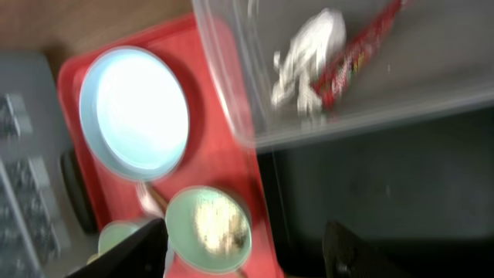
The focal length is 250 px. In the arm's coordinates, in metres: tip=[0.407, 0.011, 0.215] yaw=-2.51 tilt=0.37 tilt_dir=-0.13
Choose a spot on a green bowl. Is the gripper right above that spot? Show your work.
Green bowl: at (211, 263)
Where the gripper would land: (294, 136)
Offset right in the picture ≈ -0.100 m
Offset up in the picture ≈ -0.175 m
Picture right, in the arm's axes = (cos(yaw), sin(yaw)) = (cos(-2.51), sin(-2.51)) = (-0.807, -0.590)
Picture up, in the arm's axes = (-sin(yaw), cos(yaw)) = (0.590, -0.807)
Move = offset right * picture right + offset up * picture up = -0.100 * (-0.807, -0.590) + (-0.175) * (0.590, -0.807) = (-0.023, 0.200) m
Goal = tip + move = (0.407, 0.011) + (-0.023, 0.200) = (0.384, 0.211) m
Length of the move = sqrt((-0.023)^2 + 0.200^2) = 0.201 m
Lined up (within 0.02 m)? 0.201 >= 0.02, so no
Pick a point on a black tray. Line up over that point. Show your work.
Black tray: at (398, 181)
Where the gripper would land: (294, 136)
Offset right in the picture ≈ 0.119 m
Offset up in the picture ≈ -0.045 m
Picture right, in the arm's axes = (cos(yaw), sin(yaw)) = (cos(-2.51), sin(-2.51)) = (-0.807, -0.590)
Picture up, in the arm's axes = (-sin(yaw), cos(yaw)) = (0.590, -0.807)
Move = offset right * picture right + offset up * picture up = 0.119 * (-0.807, -0.590) + (-0.045) * (0.590, -0.807) = (-0.123, -0.034) m
Goal = tip + move = (0.407, 0.011) + (-0.123, -0.034) = (0.284, -0.023) m
Length of the move = sqrt((-0.123)^2 + (-0.034)^2) = 0.128 m
Already lined up (within 0.02 m)? 0.128 >= 0.02, so no
